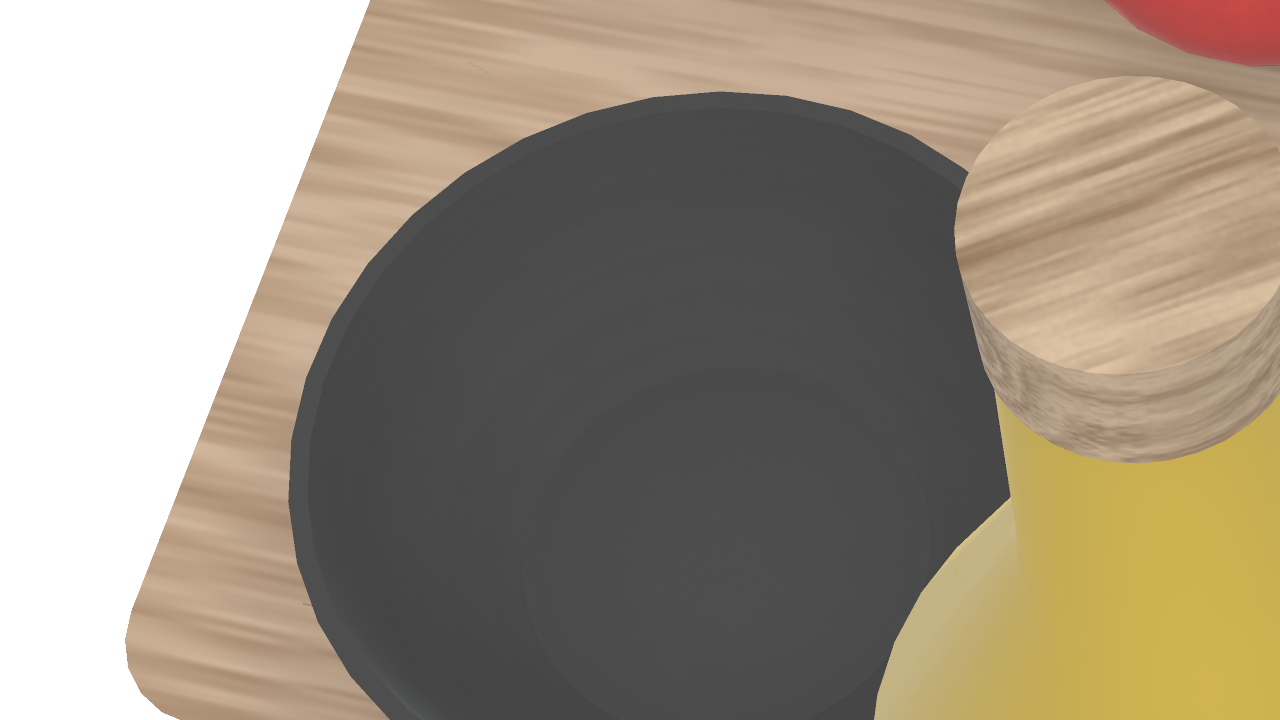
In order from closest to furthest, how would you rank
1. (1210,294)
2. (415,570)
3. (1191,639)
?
1. (1210,294)
2. (1191,639)
3. (415,570)

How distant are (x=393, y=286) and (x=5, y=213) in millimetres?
1007

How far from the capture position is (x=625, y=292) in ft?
2.44

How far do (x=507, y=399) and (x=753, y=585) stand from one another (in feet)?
0.17

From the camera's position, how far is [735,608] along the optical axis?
72.6 cm

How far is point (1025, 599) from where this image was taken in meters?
0.46

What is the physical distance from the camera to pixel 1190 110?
1.343 ft

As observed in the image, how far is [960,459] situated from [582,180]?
7.4cm

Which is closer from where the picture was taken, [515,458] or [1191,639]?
[1191,639]

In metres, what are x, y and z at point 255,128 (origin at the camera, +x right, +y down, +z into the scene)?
(-0.142, -0.085, 1.709)

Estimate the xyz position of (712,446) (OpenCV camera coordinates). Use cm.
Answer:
(1.2, 1.4, 74.0)

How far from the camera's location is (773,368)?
744 mm

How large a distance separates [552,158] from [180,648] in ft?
0.33

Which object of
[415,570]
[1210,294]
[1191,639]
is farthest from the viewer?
[415,570]

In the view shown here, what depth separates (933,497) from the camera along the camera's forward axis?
72.7 cm

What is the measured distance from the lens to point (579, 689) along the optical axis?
723mm

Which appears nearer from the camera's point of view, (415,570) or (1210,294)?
(1210,294)

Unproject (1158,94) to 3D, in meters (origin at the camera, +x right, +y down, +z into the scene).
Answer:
(0.046, -0.024, 0.411)

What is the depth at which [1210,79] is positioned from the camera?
0.76 meters

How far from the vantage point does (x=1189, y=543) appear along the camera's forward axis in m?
0.43

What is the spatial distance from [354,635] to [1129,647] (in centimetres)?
26.4
